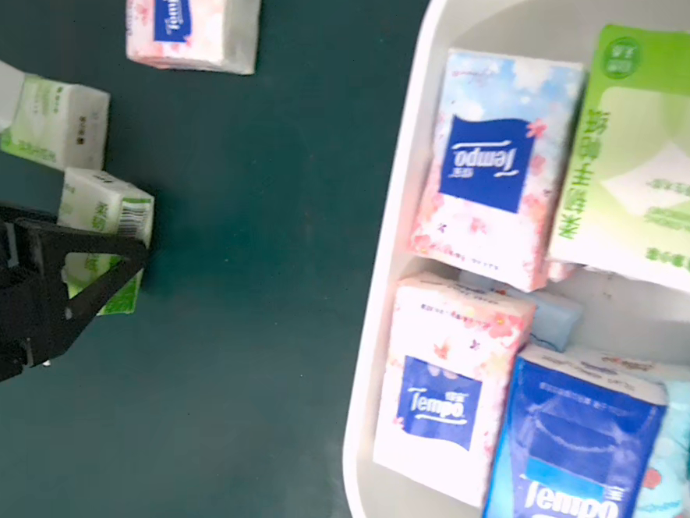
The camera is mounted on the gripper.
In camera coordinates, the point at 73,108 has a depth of 362 millimeters.
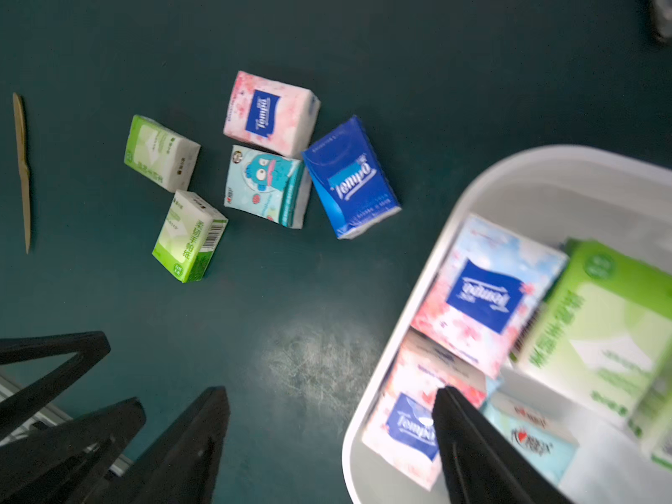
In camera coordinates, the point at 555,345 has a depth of 155 millimeters.
